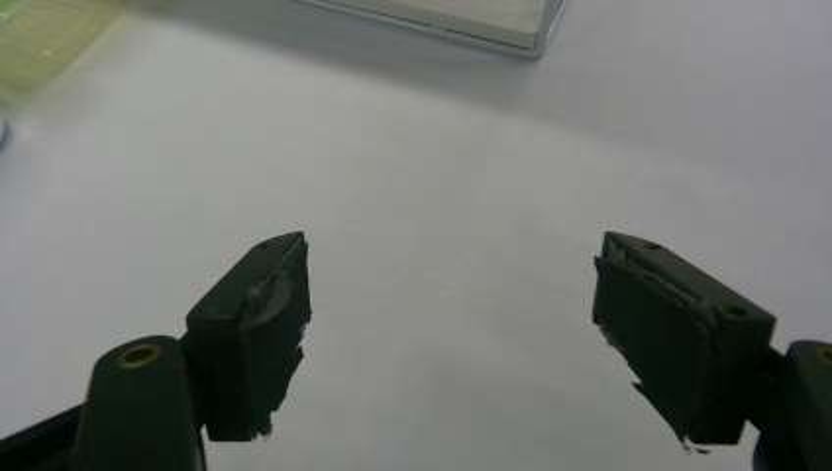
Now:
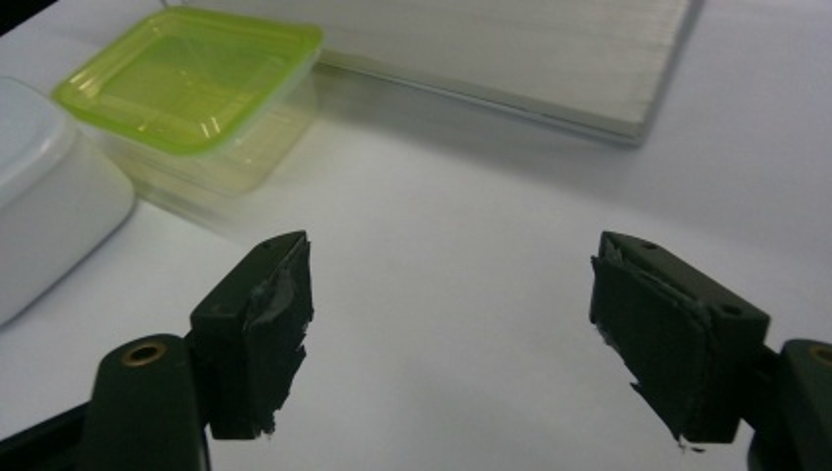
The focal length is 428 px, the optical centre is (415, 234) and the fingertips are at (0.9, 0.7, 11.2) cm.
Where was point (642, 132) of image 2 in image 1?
[538, 43]
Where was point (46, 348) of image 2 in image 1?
out of view
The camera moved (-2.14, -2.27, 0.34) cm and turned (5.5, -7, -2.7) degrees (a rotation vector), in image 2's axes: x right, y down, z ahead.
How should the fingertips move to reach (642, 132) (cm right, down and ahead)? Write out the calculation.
In image 1: (538, 43)
Lens distortion: small
Corrected for the turn = (538, 43) rotated by (-5.5, 7, 2.7) degrees = (599, 90)
Shift in x = 599 - 642 = -43 px
Pixels from centre = 599 - 415 = 184 px
Depth = (focal length * move right - pixels from centre * move ahead) / shift = (428 * (-2.14) - 184 * 0.34) / (-43) = (-915.92 - 62.56) / (-43) = -978.48 / (-43) = 22.8 cm
Right of the camera = (x - centre x) * depth / focal length = (642 - 415) * 22.8 / 428 = 12.1 cm
Down from the camera = (y - centre y) * depth / focal length = (132 - 234) * 22.8 / 428 = -5.4 cm
From the fingertips = (right, down, depth) - fingertips = (12.1, -5.4, 22.8) - (0.9, 0.7, 11.2) = (11.2, -6.1, 11.6) cm
Would the fingertips close on that exact spot? no
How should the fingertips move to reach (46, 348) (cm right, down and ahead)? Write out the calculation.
In image 1: out of view, so can't triangulate
Depth by eye ≈ 22.0 cm
Right of the camera ≈ -19.2 cm
Down from the camera ≈ 5.9 cm
From the fingertips = (right, down, depth) - fingertips = (-19.2, 5.9, 22.0) - (0.9, 0.7, 11.2) = (-20.1, 5.2, 10.8) cm
Would the fingertips close on that exact spot? no
